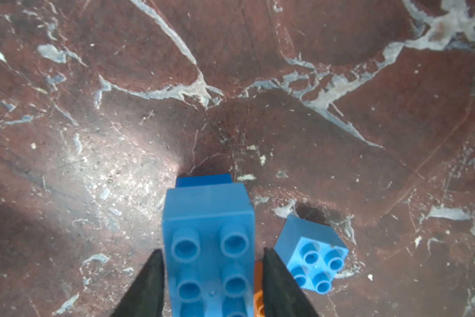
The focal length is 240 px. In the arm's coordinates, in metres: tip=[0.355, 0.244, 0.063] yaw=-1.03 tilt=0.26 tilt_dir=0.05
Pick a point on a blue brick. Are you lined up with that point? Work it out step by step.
Blue brick: at (312, 250)
Where the gripper would land: (213, 261)
Gap right in the picture ≈ 0.060 m
Gap up in the picture ≈ -0.023 m, ignoring height (the point only appears above the landing spot because of the viewpoint)
Picture right, in the arm's axes = (cos(yaw), sin(yaw)) = (cos(-1.03), sin(-1.03)) = (0.515, -0.857)
Picture up, in the arm's axes = (-sin(yaw), cos(yaw)) = (0.857, 0.515)
Move = gap right · picture right + gap up · picture up = 0.060 · (0.515, -0.857) + (-0.023) · (0.857, 0.515) = (0.011, -0.063) m
New position = tip + move = (0.355, 0.244) + (0.011, -0.063) = (0.366, 0.181) m
Distance to move = √(0.011² + (-0.063)²) = 0.064 m
Lined up (within 0.02 m)? 0.064 ≥ 0.02, so no
